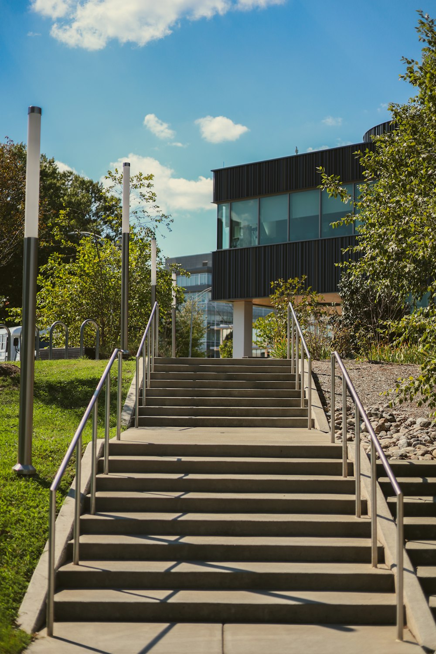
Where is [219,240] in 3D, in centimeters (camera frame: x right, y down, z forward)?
(4, -323, 2372)

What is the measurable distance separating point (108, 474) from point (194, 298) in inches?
2046

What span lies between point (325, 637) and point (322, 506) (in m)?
1.81

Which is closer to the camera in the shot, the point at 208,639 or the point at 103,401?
the point at 208,639

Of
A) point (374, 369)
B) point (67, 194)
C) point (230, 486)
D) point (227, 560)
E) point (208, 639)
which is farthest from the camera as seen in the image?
point (67, 194)

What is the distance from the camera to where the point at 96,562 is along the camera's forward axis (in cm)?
565

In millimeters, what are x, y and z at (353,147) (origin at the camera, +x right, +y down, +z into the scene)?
(4484, -5924, 20969)

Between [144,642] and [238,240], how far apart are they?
64.1 ft

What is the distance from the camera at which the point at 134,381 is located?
1081 centimetres

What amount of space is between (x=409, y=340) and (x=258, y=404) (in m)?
3.13

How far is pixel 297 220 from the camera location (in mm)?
22172

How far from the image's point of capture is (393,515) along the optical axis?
6520mm

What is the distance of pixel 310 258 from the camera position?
21.7 metres

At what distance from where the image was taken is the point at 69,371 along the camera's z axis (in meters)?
12.5

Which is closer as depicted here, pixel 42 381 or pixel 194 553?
pixel 194 553

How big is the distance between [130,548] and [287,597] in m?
1.50

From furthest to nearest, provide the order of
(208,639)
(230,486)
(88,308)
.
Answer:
(88,308)
(230,486)
(208,639)

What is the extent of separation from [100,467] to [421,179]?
5.15 meters

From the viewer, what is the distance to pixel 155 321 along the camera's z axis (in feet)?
41.3

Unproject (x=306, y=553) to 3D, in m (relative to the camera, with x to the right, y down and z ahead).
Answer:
(0.81, 2.07, 5.81)

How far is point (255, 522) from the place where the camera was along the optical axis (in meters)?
6.14

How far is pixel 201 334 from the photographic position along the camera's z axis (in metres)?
51.8

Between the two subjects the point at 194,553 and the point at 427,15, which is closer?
the point at 194,553
